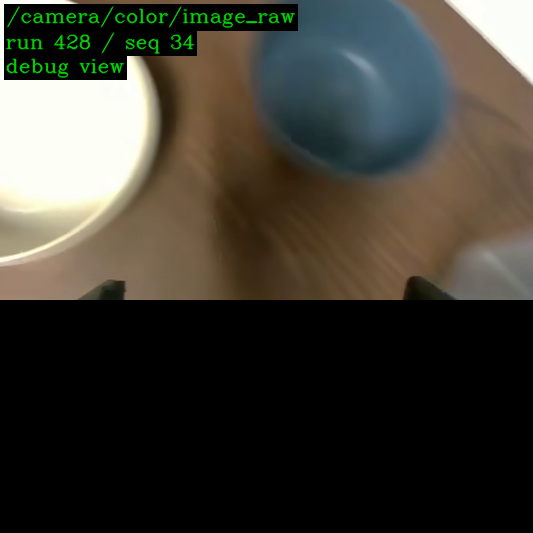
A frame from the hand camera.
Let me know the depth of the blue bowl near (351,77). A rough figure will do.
Looking through the camera, the blue bowl near (351,77) is about 38 centimetres away.
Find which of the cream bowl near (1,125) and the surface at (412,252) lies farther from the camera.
Between the surface at (412,252) and the cream bowl near (1,125), the one that lies farther from the camera is the surface at (412,252).
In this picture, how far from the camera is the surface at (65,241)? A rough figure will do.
The picture puts the surface at (65,241) at a depth of 21 centimetres.
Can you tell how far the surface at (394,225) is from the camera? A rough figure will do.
By my estimate, the surface at (394,225) is 35 centimetres from the camera.
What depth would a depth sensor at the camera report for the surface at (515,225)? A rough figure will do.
From the lens, the surface at (515,225) is about 39 centimetres away.
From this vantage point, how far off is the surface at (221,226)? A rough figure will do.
Measured from the camera, the surface at (221,226) is 30 centimetres away.
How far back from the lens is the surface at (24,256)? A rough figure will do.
From where the picture was taken, the surface at (24,256) is about 20 centimetres away.
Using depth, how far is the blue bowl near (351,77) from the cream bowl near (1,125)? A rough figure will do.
The blue bowl near (351,77) and the cream bowl near (1,125) sit about 29 centimetres from each other.
